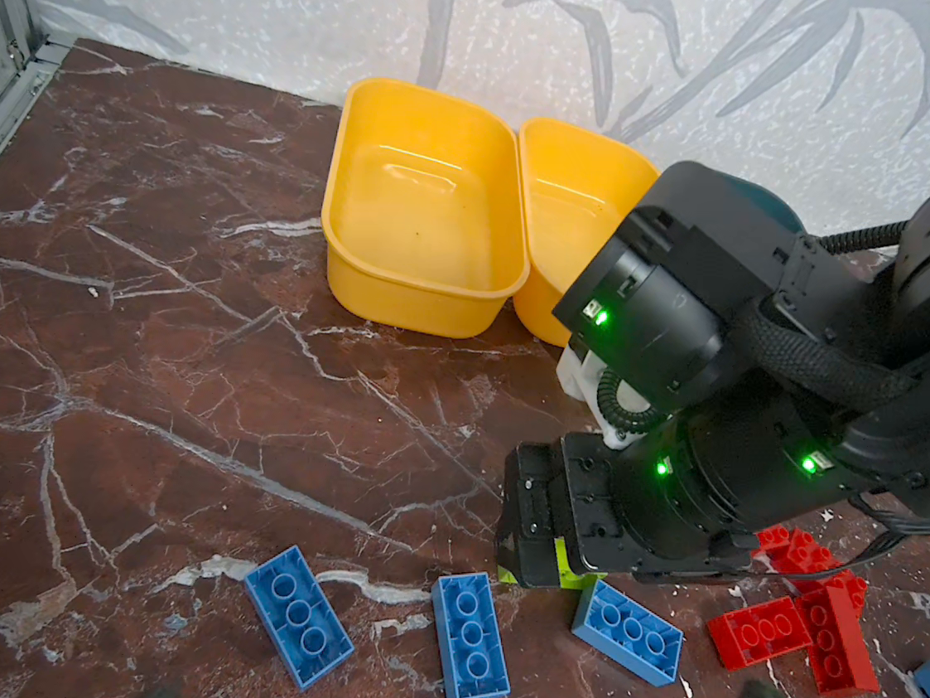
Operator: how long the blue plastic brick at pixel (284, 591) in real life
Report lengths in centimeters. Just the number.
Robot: 6.6
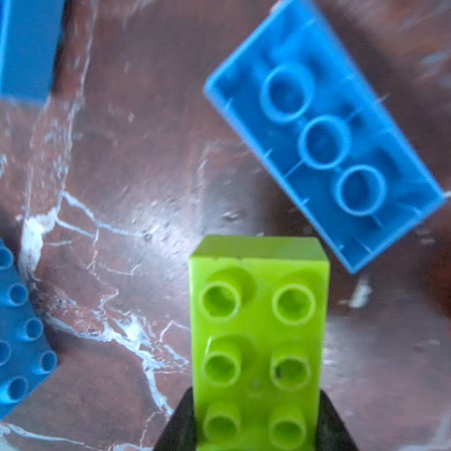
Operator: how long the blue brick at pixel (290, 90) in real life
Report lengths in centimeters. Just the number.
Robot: 6.5
